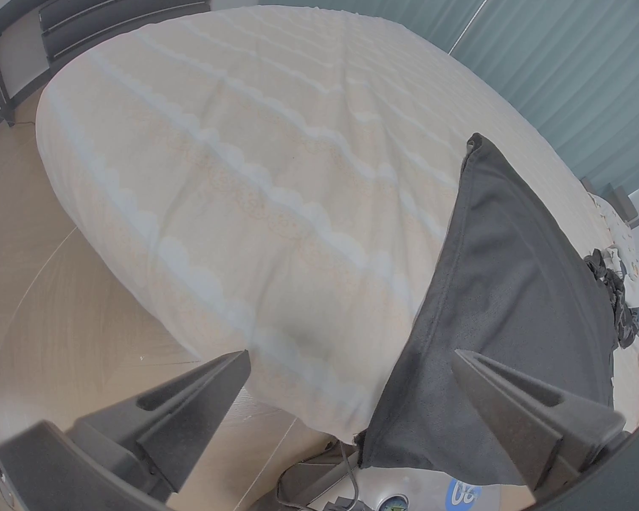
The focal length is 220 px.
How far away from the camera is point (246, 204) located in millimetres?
140

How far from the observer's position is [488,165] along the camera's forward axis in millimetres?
241

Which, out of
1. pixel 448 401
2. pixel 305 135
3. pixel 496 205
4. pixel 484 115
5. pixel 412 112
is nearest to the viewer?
pixel 448 401

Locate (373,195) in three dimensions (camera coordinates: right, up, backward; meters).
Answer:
(0.043, 0.048, -0.169)

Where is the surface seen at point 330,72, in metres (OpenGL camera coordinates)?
(0.008, 0.249, -0.246)

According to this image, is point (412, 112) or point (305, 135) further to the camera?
point (412, 112)

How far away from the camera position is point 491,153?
0.848 feet

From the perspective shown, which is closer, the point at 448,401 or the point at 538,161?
the point at 448,401

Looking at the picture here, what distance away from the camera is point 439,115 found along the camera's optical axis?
0.287 metres

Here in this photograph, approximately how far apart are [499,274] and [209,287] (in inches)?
9.38

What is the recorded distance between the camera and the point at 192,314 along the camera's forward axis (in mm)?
121

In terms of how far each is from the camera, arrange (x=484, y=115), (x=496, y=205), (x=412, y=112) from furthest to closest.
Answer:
(x=484, y=115), (x=412, y=112), (x=496, y=205)

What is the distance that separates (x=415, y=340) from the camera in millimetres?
126

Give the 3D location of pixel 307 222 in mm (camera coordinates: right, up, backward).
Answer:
(-8, 22, -146)

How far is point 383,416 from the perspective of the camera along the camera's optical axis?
0.359 feet

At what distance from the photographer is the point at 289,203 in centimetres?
14.8

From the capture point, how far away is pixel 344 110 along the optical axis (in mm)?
207

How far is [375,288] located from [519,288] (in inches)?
6.78

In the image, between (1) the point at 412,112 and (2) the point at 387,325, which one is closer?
(2) the point at 387,325

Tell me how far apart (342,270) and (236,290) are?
0.065 meters

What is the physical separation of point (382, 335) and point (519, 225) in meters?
0.251

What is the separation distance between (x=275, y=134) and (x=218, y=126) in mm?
49

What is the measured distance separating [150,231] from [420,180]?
23.0 centimetres
